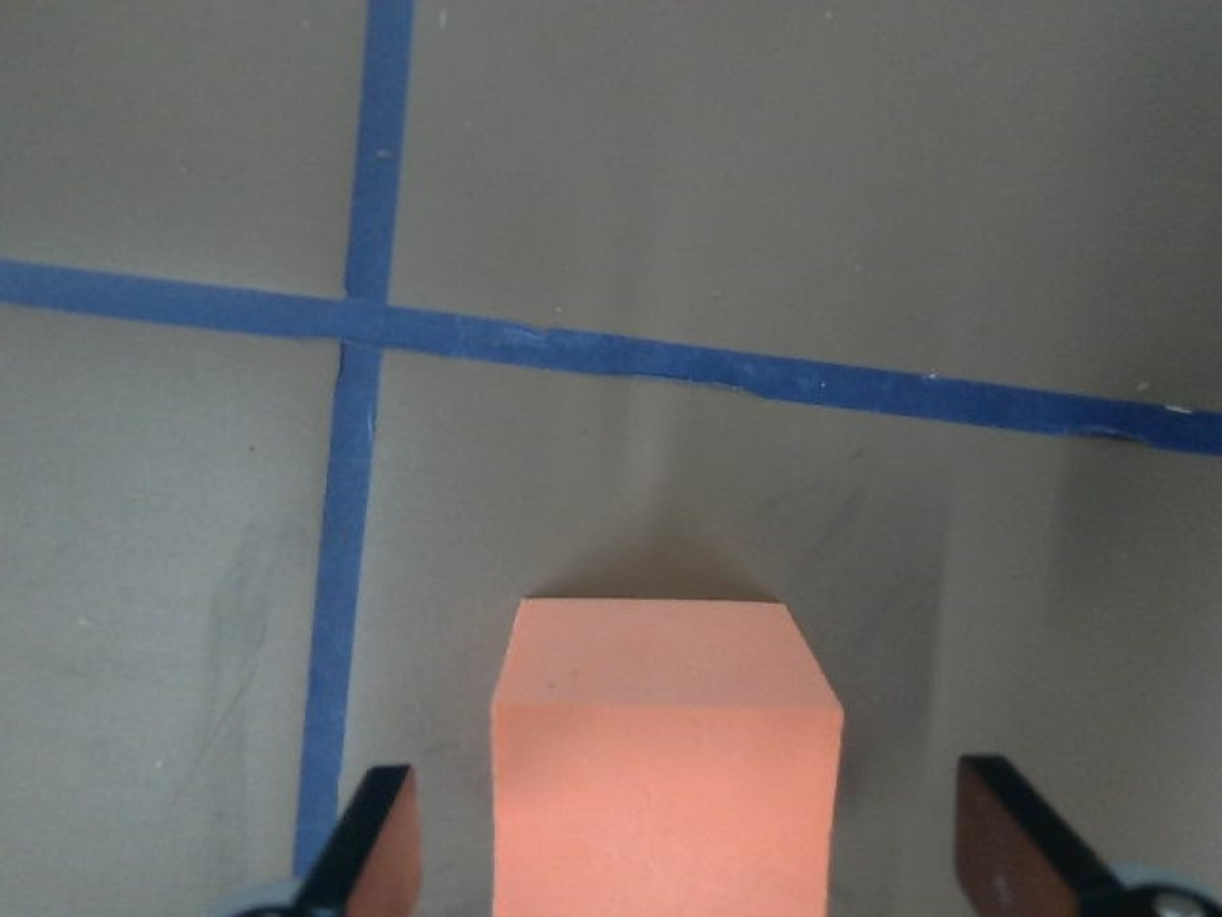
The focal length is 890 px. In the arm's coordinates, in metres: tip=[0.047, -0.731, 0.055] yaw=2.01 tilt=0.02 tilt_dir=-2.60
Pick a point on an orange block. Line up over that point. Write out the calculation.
Orange block: pixel (669, 730)
Going straight down, the gripper lands at: (680, 780)
Error right in the picture ≈ -0.002 m
Error up in the picture ≈ 0.012 m
Picture right, in the arm's axes = (cos(yaw), sin(yaw)) = (cos(2.01), sin(2.01)) = (-0.425, 0.905)
Picture up, in the arm's axes = (-sin(yaw), cos(yaw)) = (-0.905, -0.425)
Move = error right * picture right + error up * picture up = -0.002 * (-0.425, 0.905) + 0.012 * (-0.905, -0.425) = (-0.010, -0.007) m
Target = tip + move = (0.047, -0.731) + (-0.010, -0.007) = (0.037, -0.738) m
Distance to move = sqrt((-0.010)^2 + (-0.007)^2) = 0.012 m
Lined up before the move (within 0.02 m)? 0.012 < 0.02, so yes
